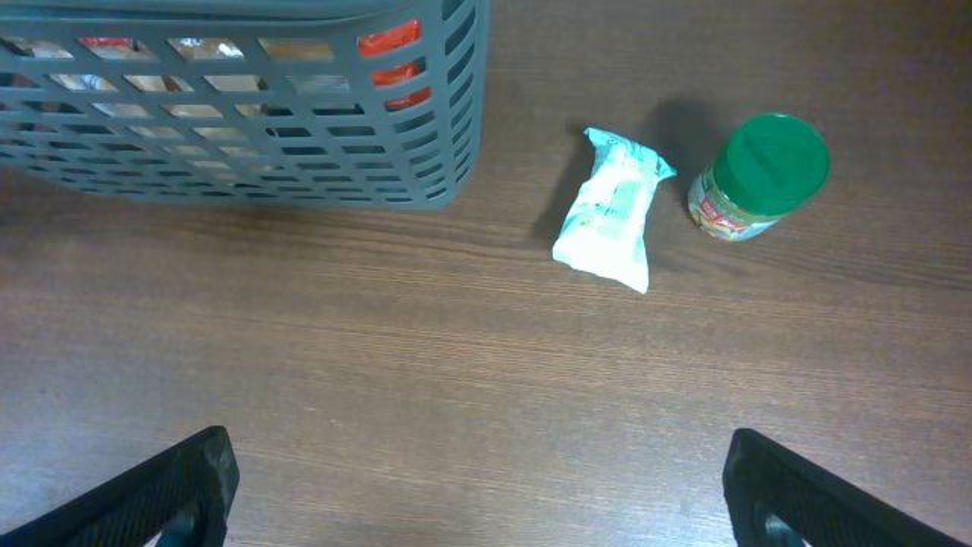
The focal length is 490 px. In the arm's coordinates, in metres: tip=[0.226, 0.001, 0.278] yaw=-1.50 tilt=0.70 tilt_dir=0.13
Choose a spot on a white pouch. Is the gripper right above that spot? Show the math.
White pouch: pixel (611, 228)
Spot straight below the gripper: (500, 422)
Gap right in the image ≈ 0.083 m
Gap up in the image ≈ 0.139 m
Image right, in the arm's axes = (cos(yaw), sin(yaw)) = (cos(-1.50), sin(-1.50)) = (0.071, -0.997)
Image up, in the arm's axes = (-sin(yaw), cos(yaw)) = (0.997, 0.071)
Move = gap right × image right + gap up × image up = 0.083 × (0.071, -0.997) + 0.139 × (0.997, 0.071) = (0.144, -0.073) m
New position = tip + move = (0.226, 0.001) + (0.144, -0.073) = (0.370, -0.072) m
Length of the move = √(0.144² + (-0.073)²) = 0.161 m
Lined up (within 0.02 m)? 0.161 ≥ 0.02, so no
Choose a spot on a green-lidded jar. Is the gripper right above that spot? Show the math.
Green-lidded jar: pixel (760, 173)
Spot straight below the gripper: (500, 422)
Gap right in the image ≈ 0.173 m
Gap up in the image ≈ 0.159 m
Image right, in the arm's axes = (cos(yaw), sin(yaw)) = (cos(-1.50), sin(-1.50)) = (0.071, -0.997)
Image up, in the arm's axes = (-sin(yaw), cos(yaw)) = (0.997, 0.071)
Move = gap right × image right + gap up × image up = 0.173 × (0.071, -0.997) + 0.159 × (0.997, 0.071) = (0.171, -0.161) m
New position = tip + move = (0.226, 0.001) + (0.171, -0.161) = (0.397, -0.160) m
Length of the move = √(0.171² + (-0.161)²) = 0.235 m
Lined up (within 0.02 m)? 0.235 ≥ 0.02, so no
